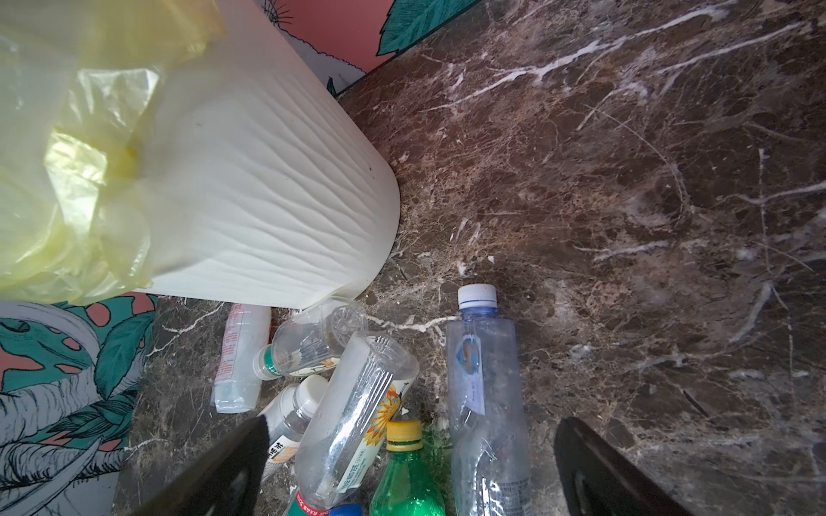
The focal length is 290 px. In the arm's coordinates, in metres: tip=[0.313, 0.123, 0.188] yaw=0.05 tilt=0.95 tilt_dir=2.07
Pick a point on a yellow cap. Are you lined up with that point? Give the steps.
Yellow cap: at (402, 431)
Where the gripper would land, going straight down: (510, 405)
Gap right in the picture ≈ -0.089 m
Gap up in the picture ≈ -0.022 m
Picture right, in the arm's axes = (cos(yaw), sin(yaw)) = (cos(0.05), sin(0.05)) = (0.999, 0.050)
Picture up, in the arm's axes = (-sin(yaw), cos(yaw)) = (-0.050, 0.999)
Move = gap right · picture right + gap up · picture up = -0.089 · (0.999, 0.050) + (-0.022) · (-0.050, 0.999) = (-0.088, -0.026) m
Target = tip + move = (0.313, 0.123) + (-0.088, -0.026) = (0.225, 0.097) m
Length of the move = √((-0.088)² + (-0.026)²) = 0.092 m
Lined up (within 0.02 m)? 0.092 ≥ 0.02, so no
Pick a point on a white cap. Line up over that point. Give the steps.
White cap: at (477, 294)
Where the gripper would land, going straight down: (510, 405)
Gap right in the picture ≈ -0.016 m
Gap up in the picture ≈ 0.077 m
Picture right, in the arm's axes = (cos(yaw), sin(yaw)) = (cos(0.05), sin(0.05)) = (0.999, 0.050)
Picture up, in the arm's axes = (-sin(yaw), cos(yaw)) = (-0.050, 0.999)
Move = gap right · picture right + gap up · picture up = -0.016 · (0.999, 0.050) + 0.077 · (-0.050, 0.999) = (-0.020, 0.076) m
Target = tip + move = (0.313, 0.123) + (-0.020, 0.076) = (0.293, 0.199) m
Length of the move = √((-0.020)² + 0.076²) = 0.079 m
Lined up already (within 0.02 m)? 0.079 ≥ 0.02, so no
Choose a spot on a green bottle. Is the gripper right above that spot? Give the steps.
Green bottle: at (405, 495)
Where the gripper would land, going straight down: (510, 405)
Gap right in the picture ≈ -0.085 m
Gap up in the picture ≈ -0.062 m
Picture right, in the arm's axes = (cos(yaw), sin(yaw)) = (cos(0.05), sin(0.05)) = (0.999, 0.050)
Picture up, in the arm's axes = (-sin(yaw), cos(yaw)) = (-0.050, 0.999)
Move = gap right · picture right + gap up · picture up = -0.085 · (0.999, 0.050) + (-0.062) · (-0.050, 0.999) = (-0.082, -0.066) m
Target = tip + move = (0.313, 0.123) + (-0.082, -0.066) = (0.231, 0.057) m
Length of the move = √((-0.082)² + (-0.066)²) = 0.105 m
Lined up (within 0.02 m)? 0.105 ≥ 0.02, so no
